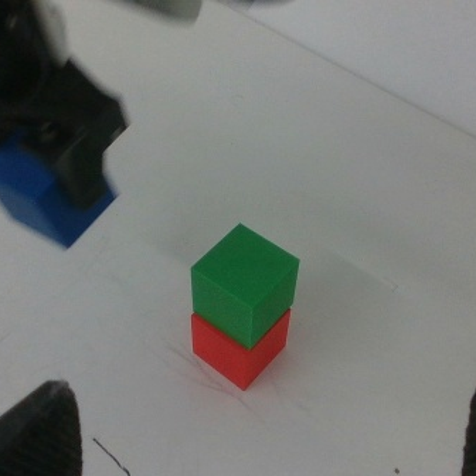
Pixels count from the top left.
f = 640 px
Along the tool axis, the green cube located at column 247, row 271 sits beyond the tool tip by 271 millimetres.
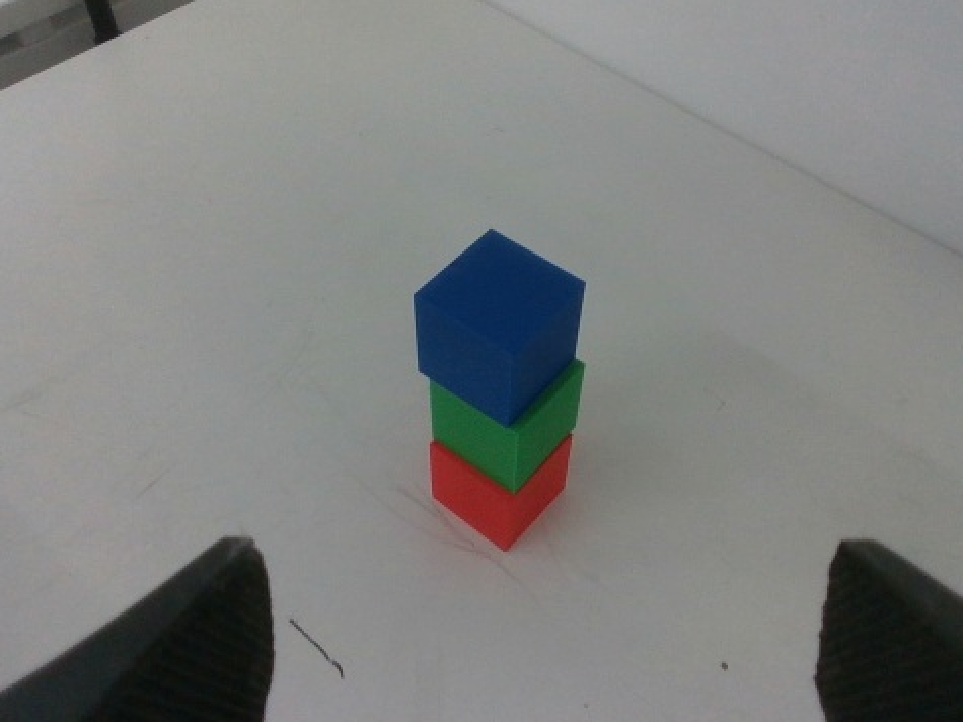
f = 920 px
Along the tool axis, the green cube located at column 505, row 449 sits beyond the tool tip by 260 millimetres.
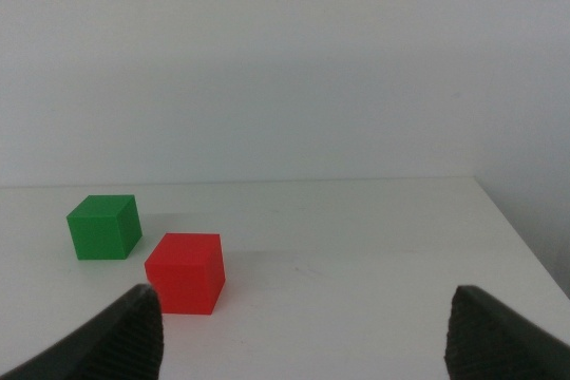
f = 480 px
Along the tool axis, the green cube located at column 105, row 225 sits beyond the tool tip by 332 millimetres.
